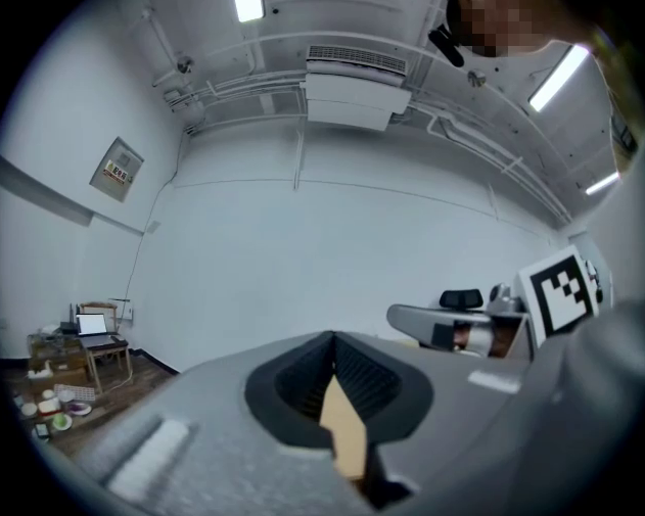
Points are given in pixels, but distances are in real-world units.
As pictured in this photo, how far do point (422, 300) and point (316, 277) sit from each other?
0.962 metres

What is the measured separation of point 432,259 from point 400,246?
36.7cm

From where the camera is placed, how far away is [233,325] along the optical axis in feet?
3.727

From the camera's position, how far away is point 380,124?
125.6 cm

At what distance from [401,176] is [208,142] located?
2.544m

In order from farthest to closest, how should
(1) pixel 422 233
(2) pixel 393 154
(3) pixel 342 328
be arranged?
(2) pixel 393 154
(1) pixel 422 233
(3) pixel 342 328

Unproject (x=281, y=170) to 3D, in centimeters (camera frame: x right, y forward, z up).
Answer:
(-42.4, 143.0, 90.0)

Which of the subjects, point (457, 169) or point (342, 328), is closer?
point (342, 328)

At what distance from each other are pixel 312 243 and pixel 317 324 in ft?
2.157

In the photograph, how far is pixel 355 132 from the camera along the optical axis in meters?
1.592

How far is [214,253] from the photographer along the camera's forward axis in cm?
125.6

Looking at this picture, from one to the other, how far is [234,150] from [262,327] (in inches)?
77.36

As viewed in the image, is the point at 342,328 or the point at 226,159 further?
the point at 226,159

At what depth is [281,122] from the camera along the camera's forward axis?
1.593m

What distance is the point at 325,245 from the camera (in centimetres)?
128.4

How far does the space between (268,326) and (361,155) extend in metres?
1.931

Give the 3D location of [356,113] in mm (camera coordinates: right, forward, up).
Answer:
(329, 1196, 1467)

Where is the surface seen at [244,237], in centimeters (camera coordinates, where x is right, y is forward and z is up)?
(-69.2, 129.0, 18.1)

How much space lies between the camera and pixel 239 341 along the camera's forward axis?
1.109 metres

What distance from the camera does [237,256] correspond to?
4.113 feet

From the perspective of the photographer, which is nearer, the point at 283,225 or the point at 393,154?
the point at 283,225

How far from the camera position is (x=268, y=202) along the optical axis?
1.359 metres

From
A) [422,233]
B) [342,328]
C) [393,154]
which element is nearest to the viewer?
[342,328]
